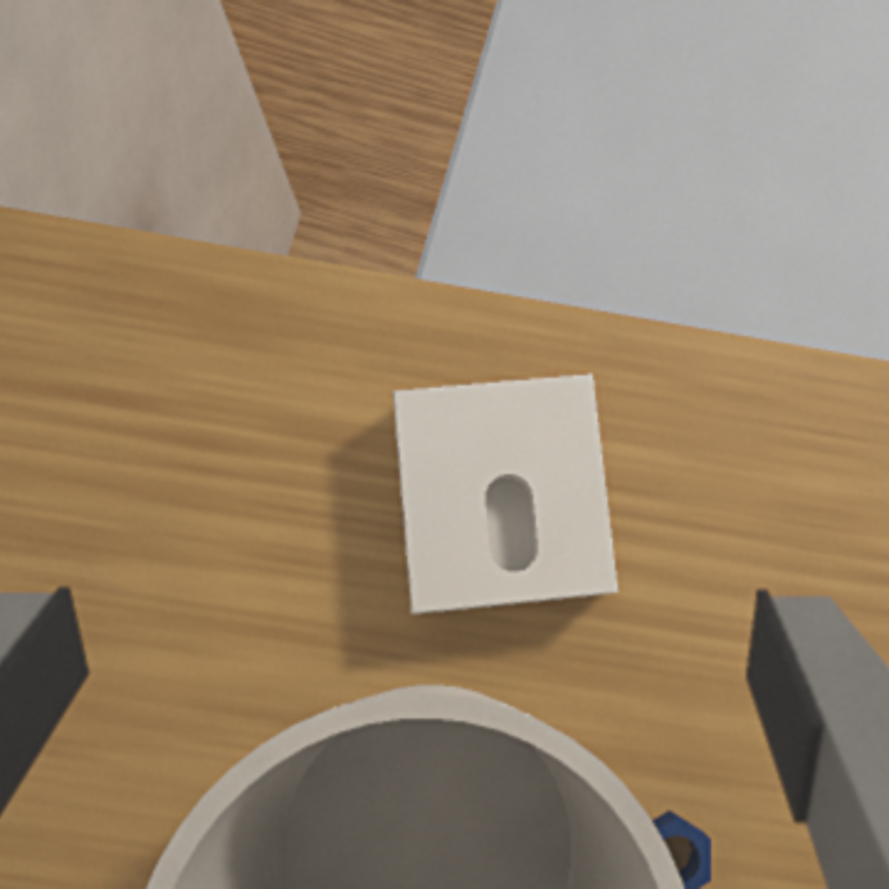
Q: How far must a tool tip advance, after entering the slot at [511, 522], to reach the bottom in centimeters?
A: 1.1
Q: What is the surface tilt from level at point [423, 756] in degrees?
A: 0
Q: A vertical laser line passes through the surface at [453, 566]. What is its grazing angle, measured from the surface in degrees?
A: 90
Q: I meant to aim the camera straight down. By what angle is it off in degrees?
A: 9
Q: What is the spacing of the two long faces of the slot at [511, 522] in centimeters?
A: 1.3
